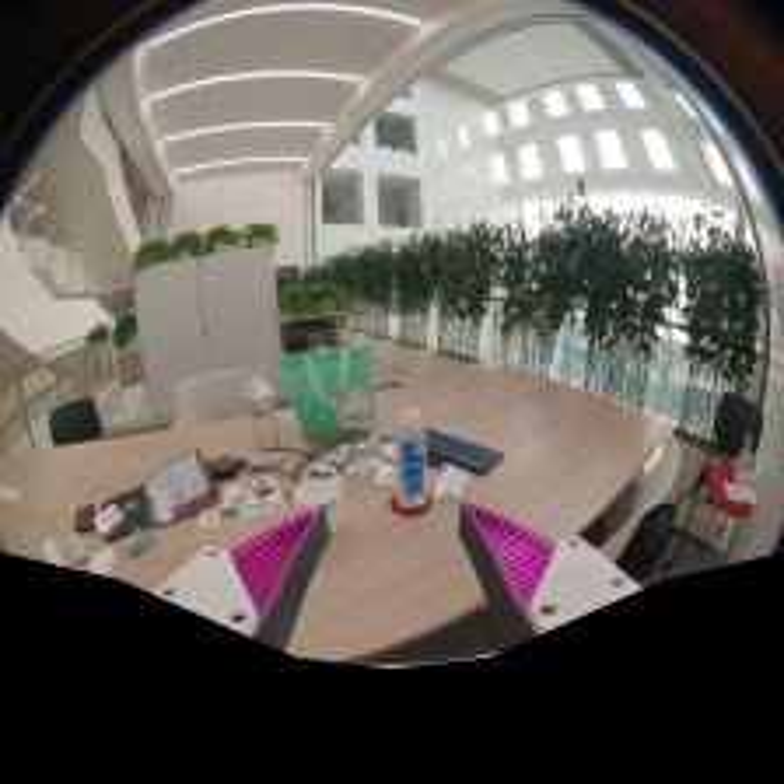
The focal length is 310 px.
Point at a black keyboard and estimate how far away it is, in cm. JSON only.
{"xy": [474, 460], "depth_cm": 75.0}
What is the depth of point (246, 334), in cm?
268.1
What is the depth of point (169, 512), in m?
0.514
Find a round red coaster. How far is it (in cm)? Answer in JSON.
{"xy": [397, 509], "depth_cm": 58.8}
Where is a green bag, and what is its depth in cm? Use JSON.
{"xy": [330, 393], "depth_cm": 87.3}
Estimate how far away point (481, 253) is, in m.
2.881
